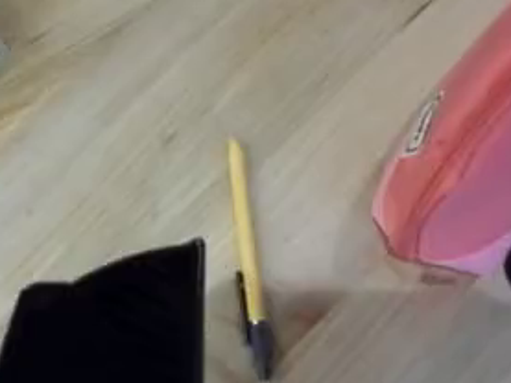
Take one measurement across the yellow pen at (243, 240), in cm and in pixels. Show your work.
Actual size ≈ 14.1 cm
Edges: (227, 145), (266, 377)
Size in the image = √((266 − 227)² + (377 − 145)²) = 235 px
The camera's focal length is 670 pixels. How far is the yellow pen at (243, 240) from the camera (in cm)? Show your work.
Distance from the camera = focal length × actual size ÷ size in the image = 670 × 14.1 ÷ 235 = 40.2 cm
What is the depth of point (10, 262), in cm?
42.8
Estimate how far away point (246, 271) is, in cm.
39.4
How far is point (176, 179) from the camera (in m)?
0.423
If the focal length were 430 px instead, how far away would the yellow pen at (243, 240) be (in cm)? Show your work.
Distance from the camera = focal length × actual size ÷ size in the image = 430 × 14.1 ÷ 235 = 25.8 cm
